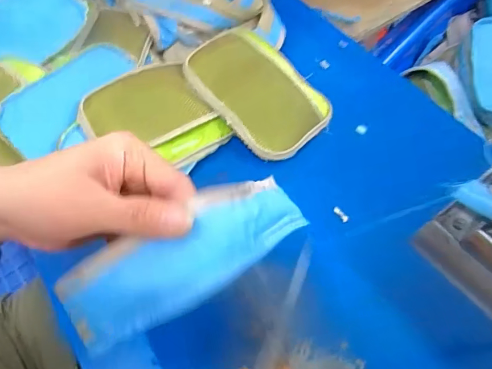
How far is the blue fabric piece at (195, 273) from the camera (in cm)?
27.0
